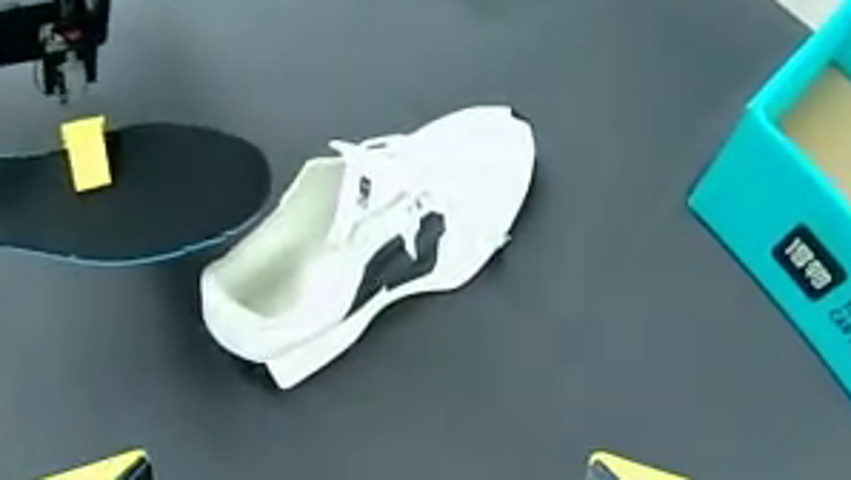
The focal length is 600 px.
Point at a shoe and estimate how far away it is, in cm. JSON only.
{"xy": [389, 221], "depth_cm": 39.6}
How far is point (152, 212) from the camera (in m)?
0.335
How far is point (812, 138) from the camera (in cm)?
46.6
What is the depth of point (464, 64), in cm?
55.2
